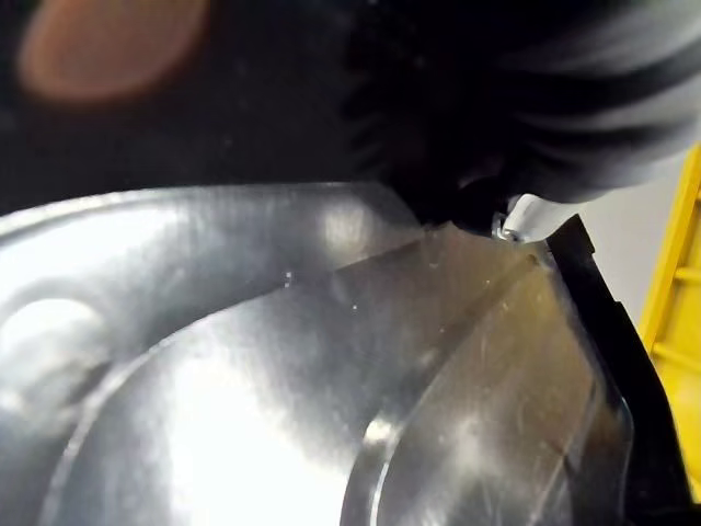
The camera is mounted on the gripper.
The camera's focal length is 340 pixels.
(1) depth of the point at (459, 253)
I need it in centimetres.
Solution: about 9.4 centimetres
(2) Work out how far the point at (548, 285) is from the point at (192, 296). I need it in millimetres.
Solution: about 110 millimetres
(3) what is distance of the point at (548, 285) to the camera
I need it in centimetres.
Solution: about 11.7 centimetres
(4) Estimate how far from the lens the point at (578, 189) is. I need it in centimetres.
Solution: about 6.4 centimetres
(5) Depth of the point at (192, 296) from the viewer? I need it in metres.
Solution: about 0.065 metres
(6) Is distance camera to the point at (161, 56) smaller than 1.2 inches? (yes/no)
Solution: no
